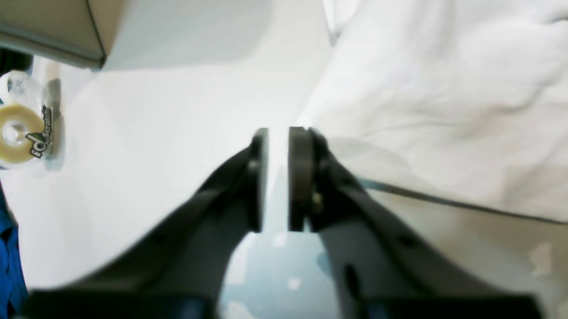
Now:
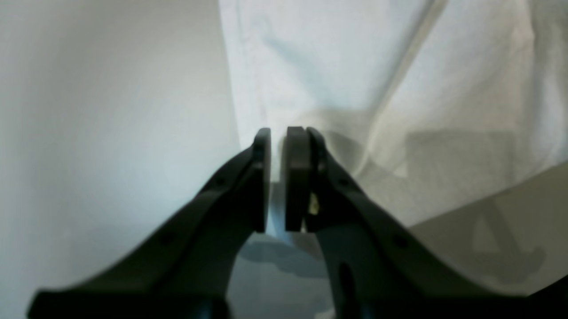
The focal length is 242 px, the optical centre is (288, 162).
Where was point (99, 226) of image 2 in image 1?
out of view
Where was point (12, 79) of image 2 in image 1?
hidden
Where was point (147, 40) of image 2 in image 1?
hidden
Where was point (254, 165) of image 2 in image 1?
on the gripper
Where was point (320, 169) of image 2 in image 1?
on the gripper
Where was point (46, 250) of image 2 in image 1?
out of view
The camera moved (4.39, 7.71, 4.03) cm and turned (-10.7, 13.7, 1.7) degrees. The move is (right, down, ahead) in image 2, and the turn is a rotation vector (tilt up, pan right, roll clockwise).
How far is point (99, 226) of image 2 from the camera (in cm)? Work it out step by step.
In image 1: out of view, so can't triangulate
Depth ≈ 15.7 cm
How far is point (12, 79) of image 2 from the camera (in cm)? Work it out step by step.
In image 1: hidden, so can't triangulate
Depth ≈ 14.6 cm
